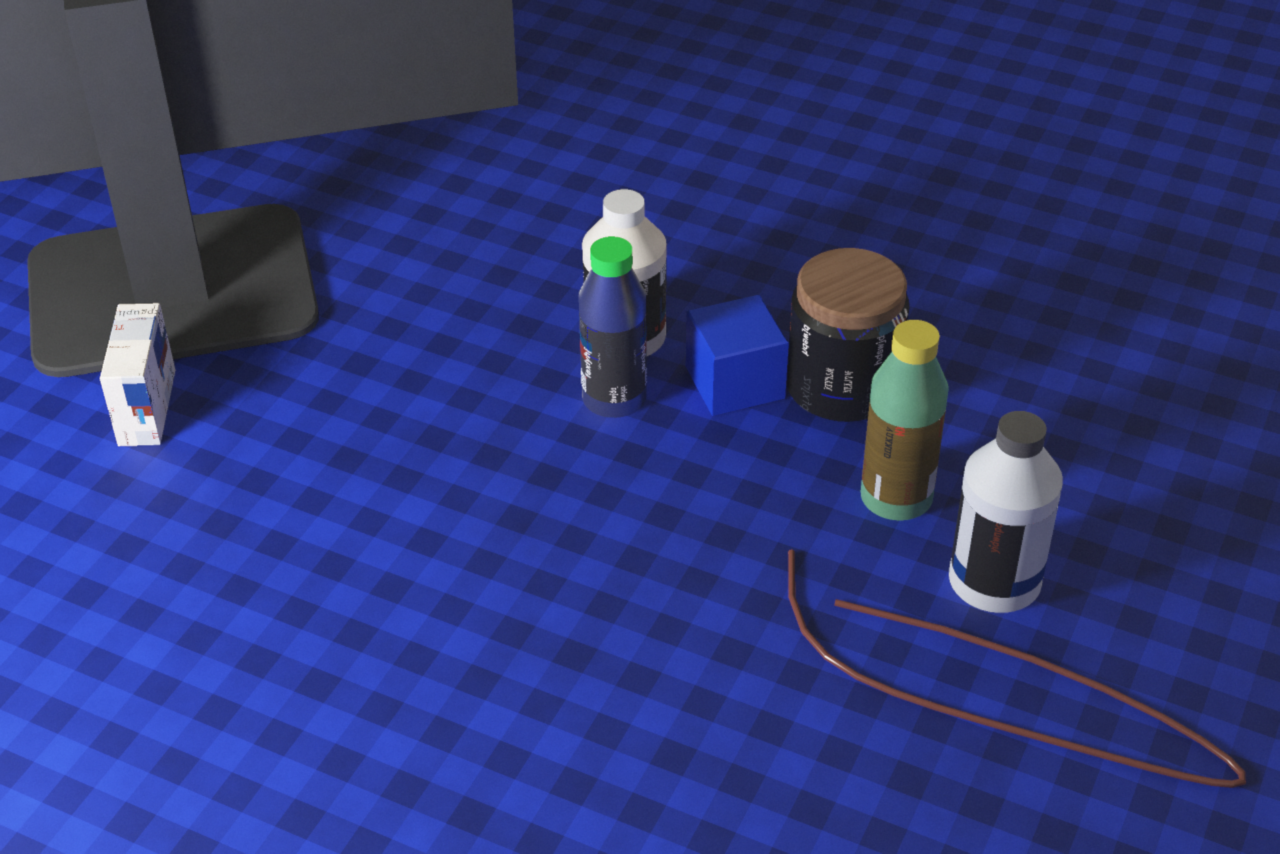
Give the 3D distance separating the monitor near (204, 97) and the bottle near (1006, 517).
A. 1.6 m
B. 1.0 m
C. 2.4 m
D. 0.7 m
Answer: D
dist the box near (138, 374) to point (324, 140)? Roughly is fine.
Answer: 0.4 m
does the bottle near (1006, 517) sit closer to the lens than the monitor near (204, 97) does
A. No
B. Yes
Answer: B
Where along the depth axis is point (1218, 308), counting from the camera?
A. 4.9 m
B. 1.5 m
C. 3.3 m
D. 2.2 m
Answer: B
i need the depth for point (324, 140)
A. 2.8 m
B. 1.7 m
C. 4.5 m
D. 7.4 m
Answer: B
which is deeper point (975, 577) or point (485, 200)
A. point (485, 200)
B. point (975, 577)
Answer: A
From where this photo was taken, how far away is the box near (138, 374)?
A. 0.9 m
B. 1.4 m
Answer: B
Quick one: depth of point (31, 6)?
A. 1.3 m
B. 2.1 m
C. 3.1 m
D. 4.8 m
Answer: A
